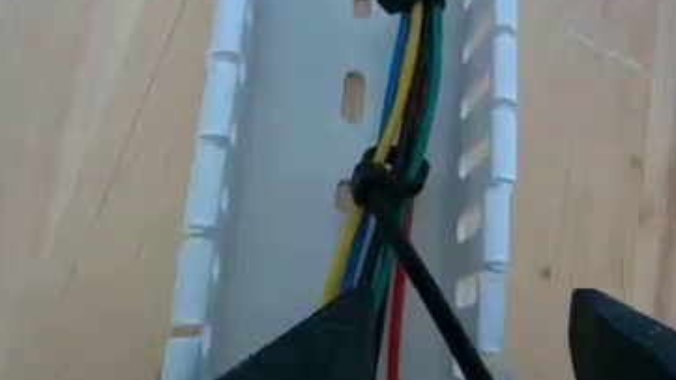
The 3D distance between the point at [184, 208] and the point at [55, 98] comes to 42 mm.
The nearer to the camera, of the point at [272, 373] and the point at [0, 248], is the point at [272, 373].
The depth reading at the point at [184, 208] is 154 mm.
